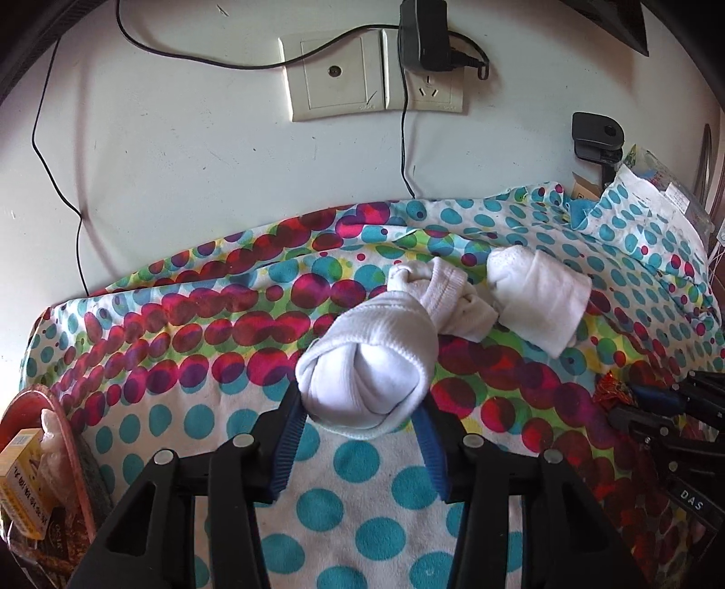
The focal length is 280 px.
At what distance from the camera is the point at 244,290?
0.208 meters

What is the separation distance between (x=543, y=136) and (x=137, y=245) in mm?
508

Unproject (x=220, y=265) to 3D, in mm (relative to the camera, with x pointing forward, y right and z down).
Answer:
(245, -133, -46)

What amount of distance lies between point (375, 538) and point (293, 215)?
272 mm

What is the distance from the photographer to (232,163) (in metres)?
0.207

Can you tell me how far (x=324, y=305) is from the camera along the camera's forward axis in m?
0.209

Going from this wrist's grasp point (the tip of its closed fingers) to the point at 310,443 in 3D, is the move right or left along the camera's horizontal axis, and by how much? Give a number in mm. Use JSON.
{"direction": "left", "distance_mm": 26}

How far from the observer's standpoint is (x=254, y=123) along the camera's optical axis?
0.613 ft

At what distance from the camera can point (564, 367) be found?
6.11 inches

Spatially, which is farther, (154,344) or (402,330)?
(154,344)

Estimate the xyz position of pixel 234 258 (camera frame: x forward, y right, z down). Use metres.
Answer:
(0.248, -0.119, -0.053)

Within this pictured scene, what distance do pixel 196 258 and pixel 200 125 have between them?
129mm

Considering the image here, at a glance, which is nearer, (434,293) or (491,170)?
(434,293)

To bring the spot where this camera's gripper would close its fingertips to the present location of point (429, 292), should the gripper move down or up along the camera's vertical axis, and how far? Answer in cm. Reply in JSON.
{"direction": "up", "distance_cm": 4.8}

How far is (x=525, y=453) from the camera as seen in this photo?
0.404 ft

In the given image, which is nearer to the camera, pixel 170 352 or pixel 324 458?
pixel 324 458

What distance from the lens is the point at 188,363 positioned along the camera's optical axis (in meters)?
0.180

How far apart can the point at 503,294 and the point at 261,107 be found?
0.793 ft

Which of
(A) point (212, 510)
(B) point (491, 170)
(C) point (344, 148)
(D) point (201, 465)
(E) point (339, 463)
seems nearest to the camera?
(A) point (212, 510)

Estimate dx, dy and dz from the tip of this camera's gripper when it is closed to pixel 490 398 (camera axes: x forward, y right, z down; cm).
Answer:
(1.9, 8.1, 1.7)

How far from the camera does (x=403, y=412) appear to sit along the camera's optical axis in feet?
0.311

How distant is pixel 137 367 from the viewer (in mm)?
175

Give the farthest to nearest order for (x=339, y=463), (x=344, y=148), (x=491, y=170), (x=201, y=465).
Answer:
(x=491, y=170) → (x=344, y=148) → (x=339, y=463) → (x=201, y=465)

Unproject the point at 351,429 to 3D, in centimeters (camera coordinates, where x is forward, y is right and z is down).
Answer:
(10.2, -0.2, 4.5)

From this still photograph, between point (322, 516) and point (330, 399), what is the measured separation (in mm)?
74

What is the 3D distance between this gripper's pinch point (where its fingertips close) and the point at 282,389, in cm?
5.9

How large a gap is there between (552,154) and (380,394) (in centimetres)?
41.0
